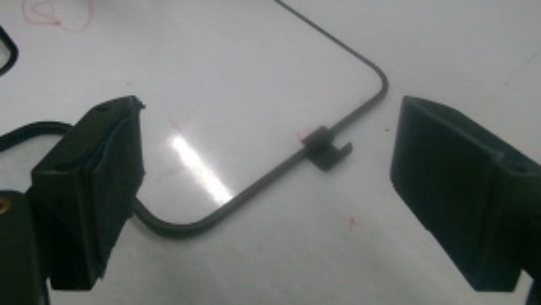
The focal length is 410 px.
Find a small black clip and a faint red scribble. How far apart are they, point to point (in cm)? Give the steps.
Small black clip: pixel (326, 145), depth: about 19.2 cm
Faint red scribble: pixel (58, 8), depth: about 23.4 cm
Gap across the image: about 16.4 cm
Depth gap = 23.4 - 19.2 = 4.2 cm
Straight-line distance = sqrt(gap across the image^2 + depth gap^2) = sqrt(16.4^2 + 4.2^2) = 16.9 cm
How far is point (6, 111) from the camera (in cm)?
18.0
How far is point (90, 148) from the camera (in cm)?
7.5
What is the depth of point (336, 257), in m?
0.159
